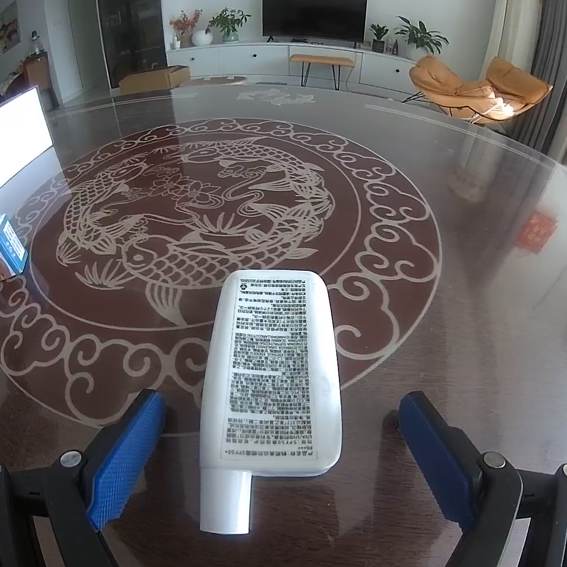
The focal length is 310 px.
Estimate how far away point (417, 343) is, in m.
0.136
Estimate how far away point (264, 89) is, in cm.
40.4
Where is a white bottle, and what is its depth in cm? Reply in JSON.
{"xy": [270, 399], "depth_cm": 10.3}
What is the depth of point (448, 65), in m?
1.747
